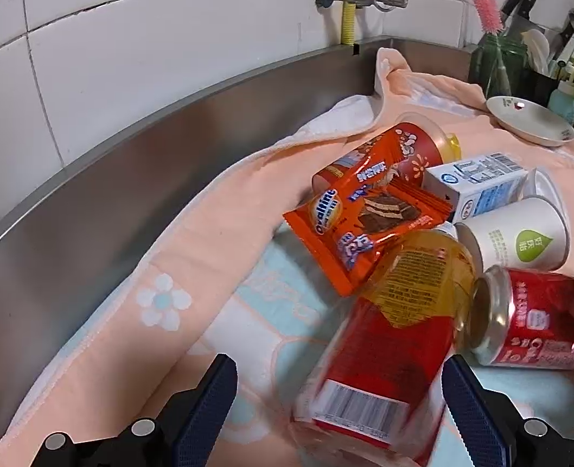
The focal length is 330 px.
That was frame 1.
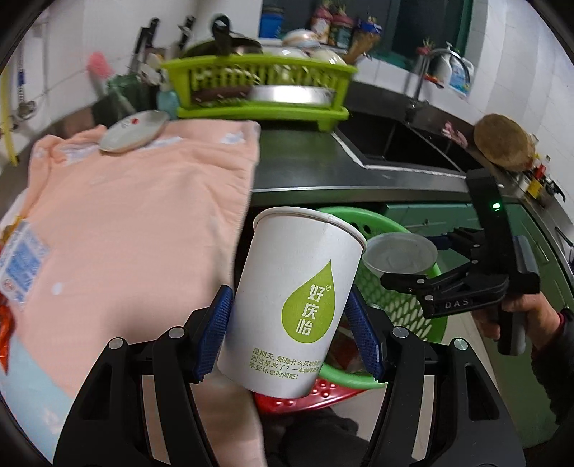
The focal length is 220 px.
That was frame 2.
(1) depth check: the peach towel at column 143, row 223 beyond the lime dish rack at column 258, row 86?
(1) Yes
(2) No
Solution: 2
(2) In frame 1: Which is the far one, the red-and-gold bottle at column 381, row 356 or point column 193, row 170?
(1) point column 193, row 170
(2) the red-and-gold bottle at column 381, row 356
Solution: 1
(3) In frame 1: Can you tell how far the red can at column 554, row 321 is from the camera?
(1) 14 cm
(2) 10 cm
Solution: 1
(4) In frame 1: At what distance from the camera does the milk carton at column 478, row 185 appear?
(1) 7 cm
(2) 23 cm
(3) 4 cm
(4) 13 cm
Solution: 2
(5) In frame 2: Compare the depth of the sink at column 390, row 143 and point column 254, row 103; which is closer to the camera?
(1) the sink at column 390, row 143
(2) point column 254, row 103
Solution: 2
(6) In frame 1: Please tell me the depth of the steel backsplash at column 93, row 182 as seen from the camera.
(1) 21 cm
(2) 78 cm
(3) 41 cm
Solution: 1
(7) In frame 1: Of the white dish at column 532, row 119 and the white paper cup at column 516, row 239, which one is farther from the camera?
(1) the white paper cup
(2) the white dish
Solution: 2
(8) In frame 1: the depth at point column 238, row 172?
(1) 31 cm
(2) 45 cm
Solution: 1
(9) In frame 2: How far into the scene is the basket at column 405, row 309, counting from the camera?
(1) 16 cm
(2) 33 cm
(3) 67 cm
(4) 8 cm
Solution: 2
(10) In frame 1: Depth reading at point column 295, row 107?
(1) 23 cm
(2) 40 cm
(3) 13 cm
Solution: 2
